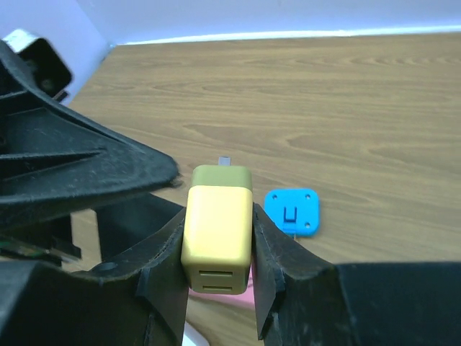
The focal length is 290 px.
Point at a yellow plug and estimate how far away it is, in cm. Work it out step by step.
Location: (217, 241)
Edge pixels: (184, 224), (251, 227)
Apparent size = √((251 - 184)² + (227 - 224)²) = 67 px
Physical size ≈ 2.6 cm
Distance = focal length × physical size / apparent size = 290 × 2.6 / 67 = 11.3 cm
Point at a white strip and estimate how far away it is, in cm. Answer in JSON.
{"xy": [264, 35], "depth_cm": 56.3}
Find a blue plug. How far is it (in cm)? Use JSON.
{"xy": [292, 208], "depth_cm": 33.4}
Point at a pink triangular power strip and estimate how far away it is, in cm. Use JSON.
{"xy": [245, 299], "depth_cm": 28.2}
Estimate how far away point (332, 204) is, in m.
0.339
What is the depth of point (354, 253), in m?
0.303
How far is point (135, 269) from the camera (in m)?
0.070
